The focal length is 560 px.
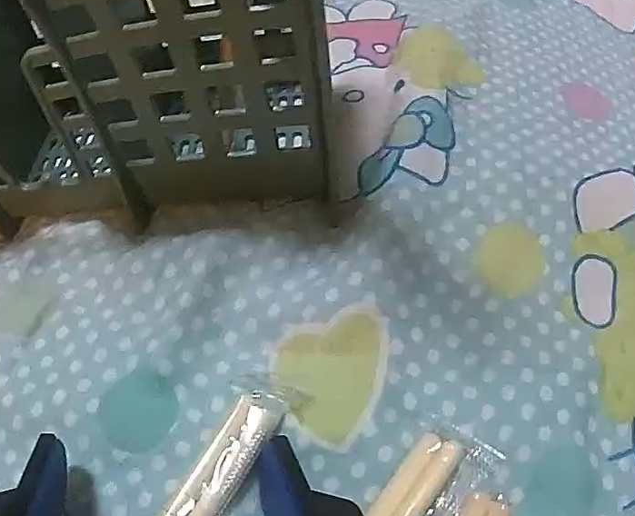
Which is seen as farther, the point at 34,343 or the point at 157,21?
the point at 34,343

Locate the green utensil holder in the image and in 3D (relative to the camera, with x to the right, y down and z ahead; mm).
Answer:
(169, 18), at (-29, -53, 112)

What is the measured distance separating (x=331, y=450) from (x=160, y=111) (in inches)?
3.62

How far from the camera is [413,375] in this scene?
0.422 feet

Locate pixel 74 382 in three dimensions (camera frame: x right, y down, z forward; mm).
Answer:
(-61, 31, 129)

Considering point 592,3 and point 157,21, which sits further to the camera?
point 592,3

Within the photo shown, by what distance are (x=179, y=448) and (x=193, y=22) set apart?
0.316ft

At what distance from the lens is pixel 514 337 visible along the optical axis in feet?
0.437

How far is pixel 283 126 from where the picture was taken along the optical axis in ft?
0.457

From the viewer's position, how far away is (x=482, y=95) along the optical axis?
0.611ft

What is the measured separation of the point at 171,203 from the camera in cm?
16.2

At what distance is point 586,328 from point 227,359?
94 mm

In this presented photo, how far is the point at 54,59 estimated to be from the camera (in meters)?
0.117

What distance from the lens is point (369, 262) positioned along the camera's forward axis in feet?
0.482

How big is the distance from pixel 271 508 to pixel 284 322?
48mm

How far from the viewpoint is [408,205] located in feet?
0.515

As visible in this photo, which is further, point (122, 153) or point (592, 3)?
point (592, 3)

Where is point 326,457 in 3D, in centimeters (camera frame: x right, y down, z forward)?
(0.3, 4.3, 11.8)
